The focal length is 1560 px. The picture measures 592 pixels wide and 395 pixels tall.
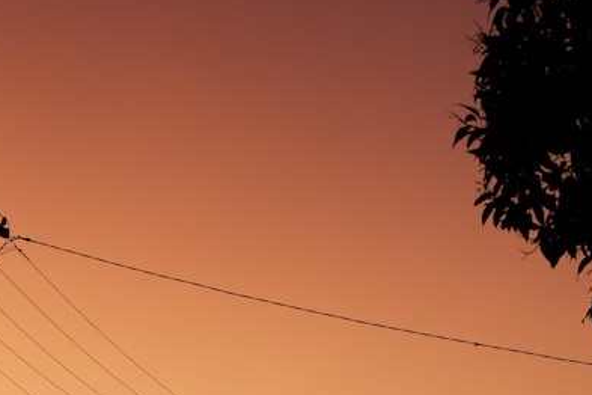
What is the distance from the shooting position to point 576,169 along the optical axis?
54.8ft

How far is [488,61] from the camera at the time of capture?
16.8m

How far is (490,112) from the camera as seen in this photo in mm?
16790

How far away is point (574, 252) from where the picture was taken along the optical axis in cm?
1679

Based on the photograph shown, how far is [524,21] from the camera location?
665 inches

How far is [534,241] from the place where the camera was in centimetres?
1693

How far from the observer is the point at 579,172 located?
54.7 ft

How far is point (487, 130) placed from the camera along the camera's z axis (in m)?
16.8
